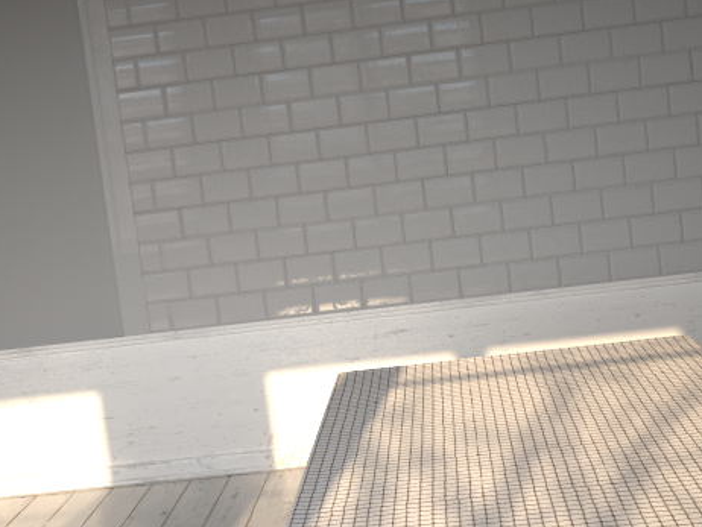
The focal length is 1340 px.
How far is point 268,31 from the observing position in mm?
5128

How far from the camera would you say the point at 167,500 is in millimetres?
5091

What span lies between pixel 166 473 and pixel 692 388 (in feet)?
10.5

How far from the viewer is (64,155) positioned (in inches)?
207

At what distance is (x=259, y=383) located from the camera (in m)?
5.33

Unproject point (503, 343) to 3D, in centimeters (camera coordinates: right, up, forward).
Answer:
(59, -31, 525)

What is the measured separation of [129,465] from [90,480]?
175mm

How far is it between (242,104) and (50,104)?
76 cm

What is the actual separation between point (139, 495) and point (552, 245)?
6.11 feet

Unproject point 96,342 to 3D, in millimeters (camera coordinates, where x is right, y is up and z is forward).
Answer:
(-1010, -313, 5326)

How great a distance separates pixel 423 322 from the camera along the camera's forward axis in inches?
207

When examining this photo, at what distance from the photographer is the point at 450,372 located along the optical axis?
296 cm

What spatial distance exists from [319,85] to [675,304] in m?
1.60

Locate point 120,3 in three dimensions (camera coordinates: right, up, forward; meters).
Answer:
(-0.89, 1.00, 5.15)

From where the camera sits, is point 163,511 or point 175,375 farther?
point 175,375

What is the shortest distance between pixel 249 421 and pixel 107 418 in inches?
22.7

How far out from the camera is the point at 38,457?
214 inches

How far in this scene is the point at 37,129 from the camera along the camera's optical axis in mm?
5265

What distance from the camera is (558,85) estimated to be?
5084 mm

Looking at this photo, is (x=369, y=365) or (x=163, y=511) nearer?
(x=163, y=511)
